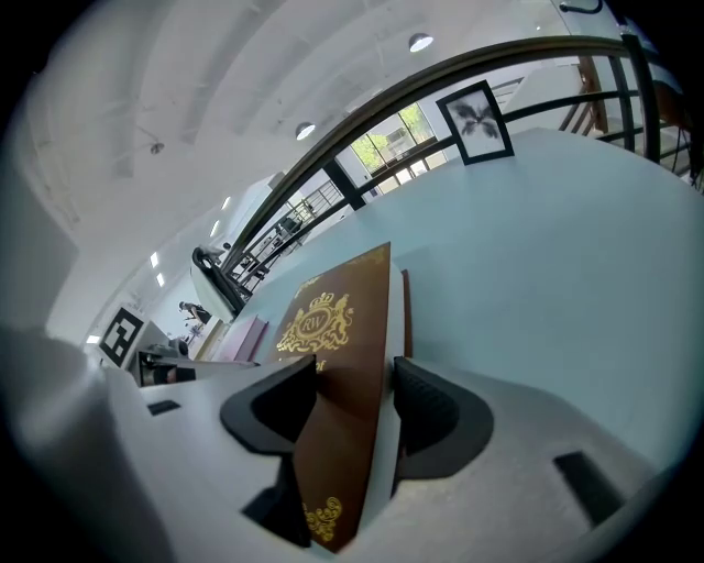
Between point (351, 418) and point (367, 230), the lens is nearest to point (351, 418).
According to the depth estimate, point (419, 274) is 19 cm from the camera.
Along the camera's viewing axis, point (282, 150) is 411 cm out.
